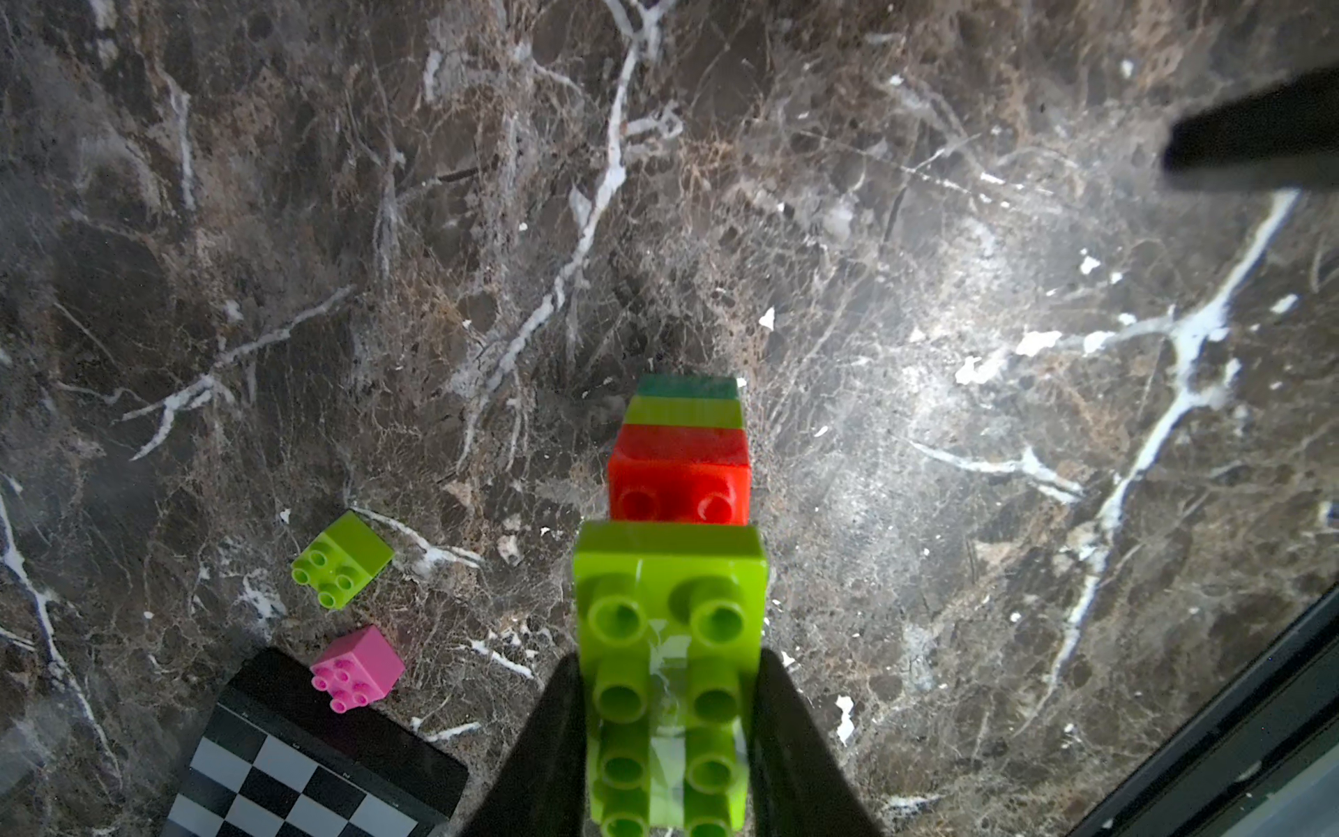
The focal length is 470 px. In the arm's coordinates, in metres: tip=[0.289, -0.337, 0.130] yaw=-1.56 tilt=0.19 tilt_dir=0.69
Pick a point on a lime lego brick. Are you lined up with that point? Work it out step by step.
Lime lego brick: at (346, 556)
Going straight down, the gripper lands at: (658, 671)
Gap right in the image ~ -0.164 m
Gap up in the image ~ -0.057 m (measured in the arm's xy plane; from this camera angle, the point appears above the landing spot)
Image right, in the arm's axes = (cos(yaw), sin(yaw)) = (cos(-1.56), sin(-1.56)) = (0.011, -1.000)
Image up, in the arm's axes = (-sin(yaw), cos(yaw)) = (1.000, 0.011)
Move = gap right * image right + gap up * image up = -0.164 * (0.011, -1.000) + (-0.057) * (1.000, 0.011) = (-0.059, 0.163) m
Goal = tip + move = (0.289, -0.337) + (-0.059, 0.163) = (0.230, -0.174) m
Distance to move = sqrt((-0.059)**2 + 0.163**2) = 0.173 m
Lined up (within 0.02 m)? 0.173 >= 0.02, so no
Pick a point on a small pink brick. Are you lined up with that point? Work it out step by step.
Small pink brick: at (360, 667)
Going straight down, the gripper lands at: (658, 671)
Gap right in the image ~ -0.172 m
Gap up in the image ~ -0.123 m
Image right, in the arm's axes = (cos(yaw), sin(yaw)) = (cos(-1.56), sin(-1.56)) = (0.011, -1.000)
Image up, in the arm's axes = (-sin(yaw), cos(yaw)) = (1.000, 0.011)
Move = gap right * image right + gap up * image up = -0.172 * (0.011, -1.000) + (-0.123) * (1.000, 0.011) = (-0.125, 0.171) m
Goal = tip + move = (0.289, -0.337) + (-0.125, 0.171) = (0.164, -0.166) m
Distance to move = sqrt((-0.125)**2 + 0.171**2) = 0.212 m
Lined up (within 0.02 m)? 0.212 >= 0.02, so no
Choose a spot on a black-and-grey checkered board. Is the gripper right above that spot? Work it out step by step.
Black-and-grey checkered board: at (253, 789)
Going straight down, the gripper lands at: (658, 671)
Gap right in the image ~ -0.255 m
Gap up in the image ~ -0.213 m
Image right, in the arm's axes = (cos(yaw), sin(yaw)) = (cos(-1.56), sin(-1.56)) = (0.011, -1.000)
Image up, in the arm's axes = (-sin(yaw), cos(yaw)) = (1.000, 0.011)
Move = gap right * image right + gap up * image up = -0.255 * (0.011, -1.000) + (-0.213) * (1.000, 0.011) = (-0.216, 0.253) m
Goal = tip + move = (0.289, -0.337) + (-0.216, 0.253) = (0.073, -0.084) m
Distance to move = sqrt((-0.216)**2 + 0.253**2) = 0.333 m
Lined up (within 0.02 m)? 0.333 >= 0.02, so no
